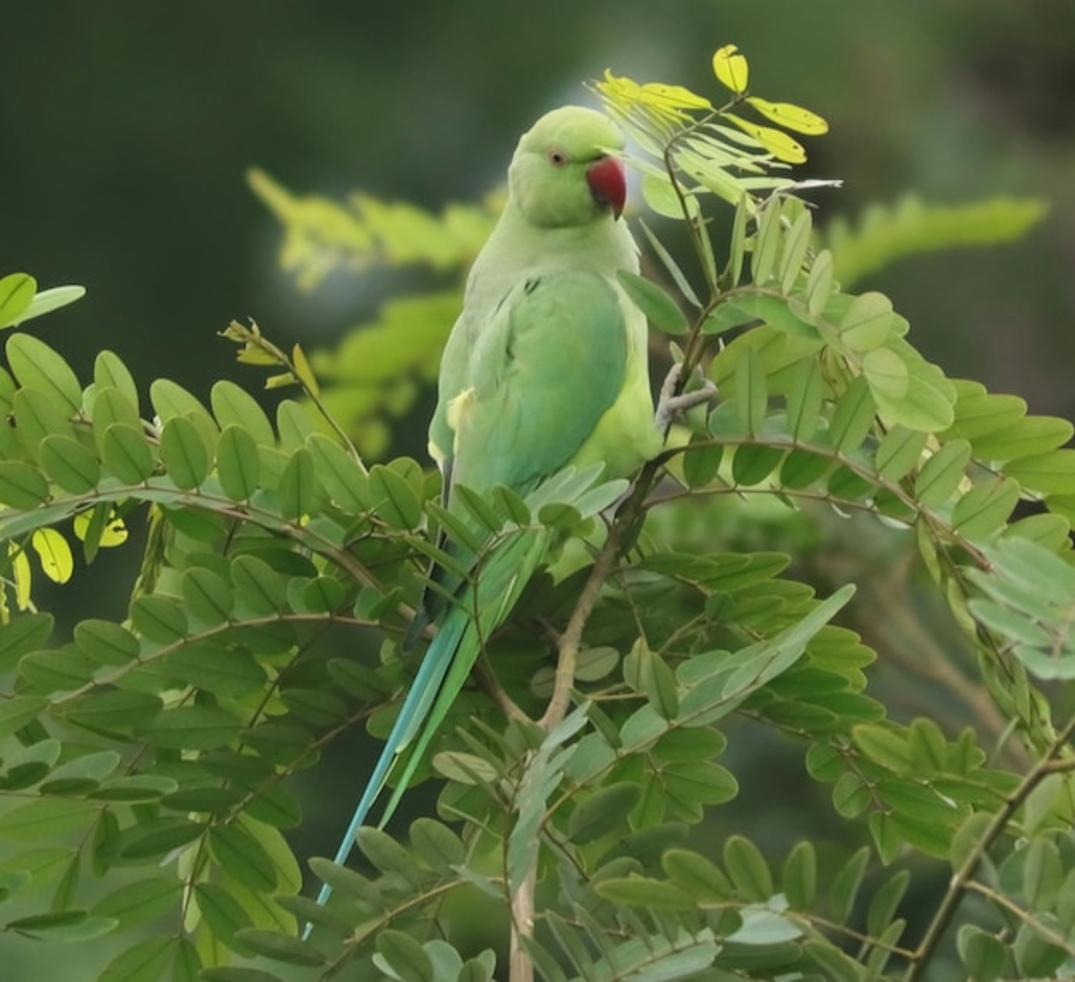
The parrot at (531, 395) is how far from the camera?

Its depth is about 119.3 cm.

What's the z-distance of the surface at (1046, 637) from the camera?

Around 83.1 cm.

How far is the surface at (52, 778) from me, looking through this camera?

About 95.9 cm.

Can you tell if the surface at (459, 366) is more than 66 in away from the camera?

No.

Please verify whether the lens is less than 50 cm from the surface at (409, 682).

No.

